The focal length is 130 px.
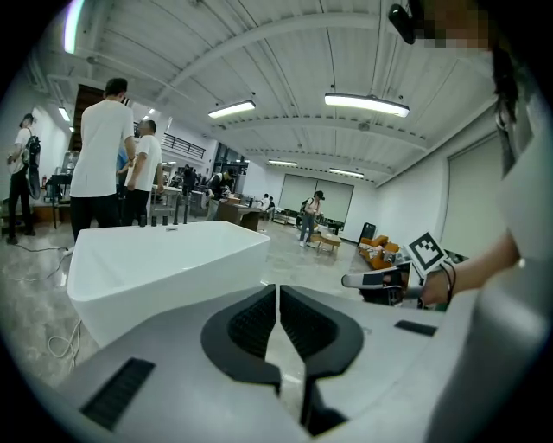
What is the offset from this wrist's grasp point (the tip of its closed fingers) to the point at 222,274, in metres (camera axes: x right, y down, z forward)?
(-0.353, 0.290, 0.664)

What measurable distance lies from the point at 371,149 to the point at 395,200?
178.2 centimetres

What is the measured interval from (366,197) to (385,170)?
4.578ft

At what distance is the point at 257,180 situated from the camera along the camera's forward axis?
218.77 inches

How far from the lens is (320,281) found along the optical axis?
178.5 cm

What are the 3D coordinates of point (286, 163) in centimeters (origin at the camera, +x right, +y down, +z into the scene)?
(40.0, -227.5, 482.2)

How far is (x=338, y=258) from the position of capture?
3012 millimetres

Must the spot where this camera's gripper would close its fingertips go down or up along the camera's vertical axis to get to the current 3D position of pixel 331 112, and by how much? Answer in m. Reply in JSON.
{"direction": "up", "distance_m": 2.179}

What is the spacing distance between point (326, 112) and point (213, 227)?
113.03 inches

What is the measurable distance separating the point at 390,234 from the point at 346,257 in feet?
5.32

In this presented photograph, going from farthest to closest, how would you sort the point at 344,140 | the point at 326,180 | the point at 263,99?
1. the point at 326,180
2. the point at 344,140
3. the point at 263,99

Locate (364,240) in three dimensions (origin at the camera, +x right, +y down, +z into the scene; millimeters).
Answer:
(2840, 600, 3738)

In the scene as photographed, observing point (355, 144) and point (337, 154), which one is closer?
point (355, 144)

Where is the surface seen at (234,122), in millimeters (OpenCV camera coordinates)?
(-1171, -2799, 3081)

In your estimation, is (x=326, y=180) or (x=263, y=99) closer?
(x=263, y=99)

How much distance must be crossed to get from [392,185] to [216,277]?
5.37 m

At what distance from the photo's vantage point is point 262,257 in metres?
1.28

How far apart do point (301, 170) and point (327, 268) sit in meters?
4.13

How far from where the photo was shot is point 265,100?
81.29 inches

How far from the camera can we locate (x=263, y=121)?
2754 millimetres

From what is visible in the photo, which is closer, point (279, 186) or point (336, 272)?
point (336, 272)

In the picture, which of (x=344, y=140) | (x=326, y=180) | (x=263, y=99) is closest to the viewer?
(x=263, y=99)

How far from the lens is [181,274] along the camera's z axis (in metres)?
0.50

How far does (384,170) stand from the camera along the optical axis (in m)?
3.38

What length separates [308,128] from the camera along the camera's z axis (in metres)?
2.80

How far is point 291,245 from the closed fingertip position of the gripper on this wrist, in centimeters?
323.4

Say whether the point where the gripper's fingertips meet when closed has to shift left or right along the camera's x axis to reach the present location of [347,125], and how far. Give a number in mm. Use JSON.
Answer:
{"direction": "right", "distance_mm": 1419}
